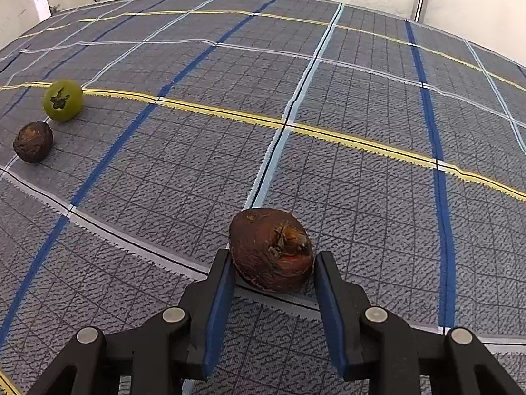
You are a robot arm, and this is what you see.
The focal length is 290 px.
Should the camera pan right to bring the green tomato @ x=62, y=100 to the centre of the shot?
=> no
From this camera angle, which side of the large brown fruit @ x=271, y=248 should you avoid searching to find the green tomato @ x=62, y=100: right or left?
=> right
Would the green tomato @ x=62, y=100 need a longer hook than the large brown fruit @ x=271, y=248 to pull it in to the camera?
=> yes
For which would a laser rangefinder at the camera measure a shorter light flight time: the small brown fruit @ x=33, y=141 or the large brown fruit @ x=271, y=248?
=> the large brown fruit
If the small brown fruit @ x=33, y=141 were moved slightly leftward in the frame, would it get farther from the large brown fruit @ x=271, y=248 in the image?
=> yes
